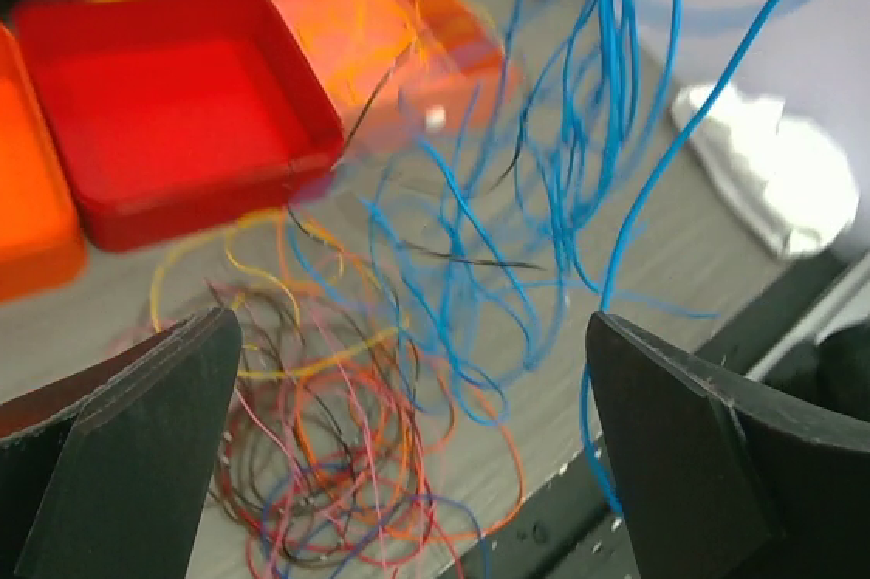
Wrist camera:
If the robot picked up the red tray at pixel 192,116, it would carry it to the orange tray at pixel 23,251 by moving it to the left in the frame.
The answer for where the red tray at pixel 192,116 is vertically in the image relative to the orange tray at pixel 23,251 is up.
